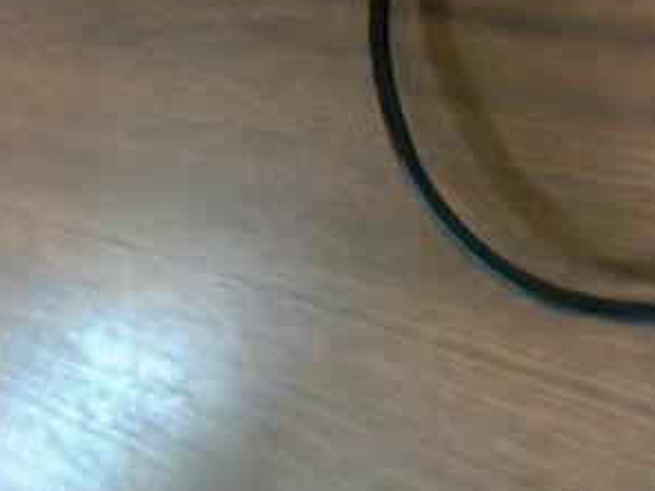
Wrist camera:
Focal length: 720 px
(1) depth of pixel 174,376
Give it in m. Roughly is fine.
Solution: 0.22
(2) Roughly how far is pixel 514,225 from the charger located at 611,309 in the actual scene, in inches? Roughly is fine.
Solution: 1
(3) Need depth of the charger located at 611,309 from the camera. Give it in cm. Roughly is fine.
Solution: 14
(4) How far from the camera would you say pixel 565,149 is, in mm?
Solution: 153
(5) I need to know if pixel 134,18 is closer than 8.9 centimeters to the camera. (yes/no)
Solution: No.
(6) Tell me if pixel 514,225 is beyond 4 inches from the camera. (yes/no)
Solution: Yes.
